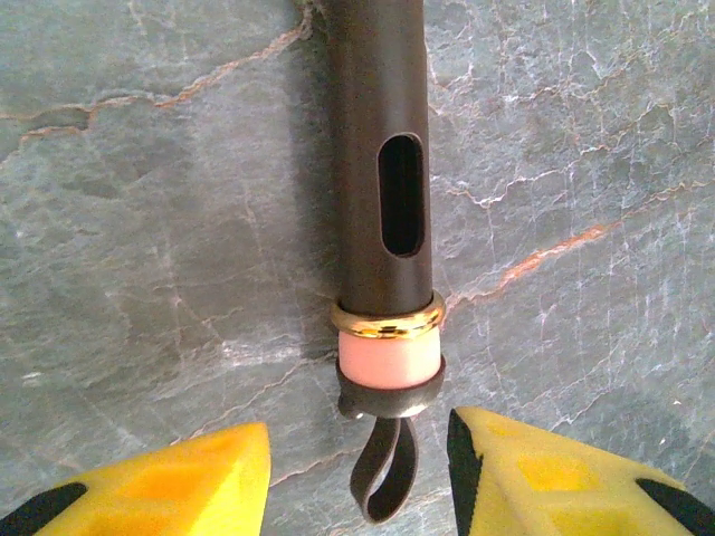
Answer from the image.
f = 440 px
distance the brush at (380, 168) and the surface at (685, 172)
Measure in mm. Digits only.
157

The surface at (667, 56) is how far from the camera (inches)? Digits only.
6.3

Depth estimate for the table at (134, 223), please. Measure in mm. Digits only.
97

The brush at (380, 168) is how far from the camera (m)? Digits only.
0.105

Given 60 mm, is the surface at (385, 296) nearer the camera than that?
no

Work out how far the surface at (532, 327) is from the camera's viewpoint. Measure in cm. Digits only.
16.7

